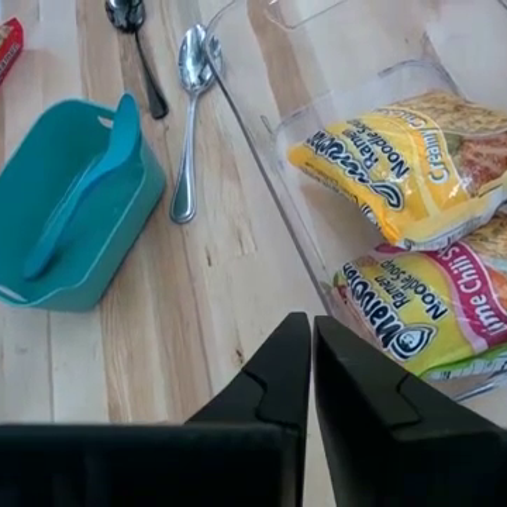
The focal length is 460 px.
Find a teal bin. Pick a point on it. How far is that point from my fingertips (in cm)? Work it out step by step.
Where the fingertips would meet: at (313, 332), depth ~ 10.9 cm
Teal bin: at (66, 140), depth ~ 37.4 cm
Forward = object depth - fingertip depth = 37.4 - 10.9 = 26.5 cm
Right of the fingertips ~ -17.7 cm
Down from the fingertips ~ -11.3 cm
Total distance = sqrt(forward**2 + right**2 + down**2) = sqrt(26.5**2 + (-17.7)**2 + (-11.3)**2) = 33.8 cm
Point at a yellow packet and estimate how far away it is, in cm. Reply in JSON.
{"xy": [433, 161], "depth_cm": 23.6}
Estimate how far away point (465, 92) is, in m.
0.34
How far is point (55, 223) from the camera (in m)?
0.37
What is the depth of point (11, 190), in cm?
35.4
